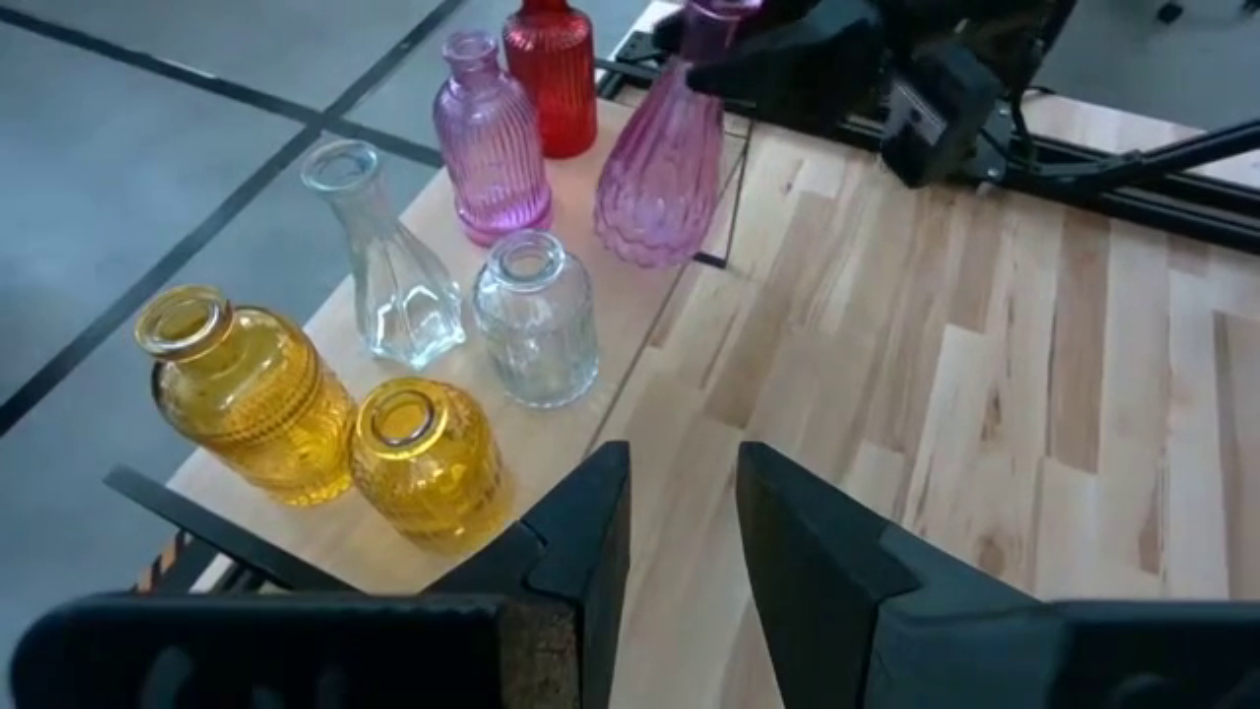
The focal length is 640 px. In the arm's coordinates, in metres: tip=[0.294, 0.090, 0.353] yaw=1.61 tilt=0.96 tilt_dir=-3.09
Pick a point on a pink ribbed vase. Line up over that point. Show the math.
Pink ribbed vase: pixel (485, 144)
Going straight down, the gripper lands: below the image
Gap right in the image: about -0.098 m
Gap up in the image: about 0.263 m
Image right, in the arm's axes = (cos(yaw), sin(yaw)) = (cos(1.61), sin(1.61)) = (-0.039, 0.999)
Image up, in the arm's axes = (-sin(yaw), cos(yaw)) = (-0.999, -0.039)
Move = gap right * image right + gap up * image up = -0.098 * (-0.039, 0.999) + 0.263 * (-0.999, -0.039) = (-0.259, -0.108) m
Goal = tip + move = (0.294, 0.090) + (-0.259, -0.108) = (0.035, -0.018) m
Length of the move = sqrt((-0.259)^2 + (-0.108)^2) = 0.281 m
Lined up before moving (within 0.02 m)? 0.281 >= 0.02, so no
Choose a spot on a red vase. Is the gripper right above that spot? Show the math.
Red vase: pixel (552, 73)
Going straight down, the gripper lands: below the image
Gap right in the image: about -0.067 m
Gap up in the image: about 0.354 m
Image right, in the arm's axes = (cos(yaw), sin(yaw)) = (cos(1.61), sin(1.61)) = (-0.039, 0.999)
Image up, in the arm's axes = (-sin(yaw), cos(yaw)) = (-0.999, -0.039)
Move = gap right * image right + gap up * image up = -0.067 * (-0.039, 0.999) + 0.354 * (-0.999, -0.039) = (-0.351, -0.081) m
Goal = tip + move = (0.294, 0.090) + (-0.351, -0.081) = (-0.057, 0.009) m
Length of the move = sqrt((-0.351)^2 + (-0.081)^2) = 0.360 m
Lined up (within 0.02 m)? 0.360 >= 0.02, so no
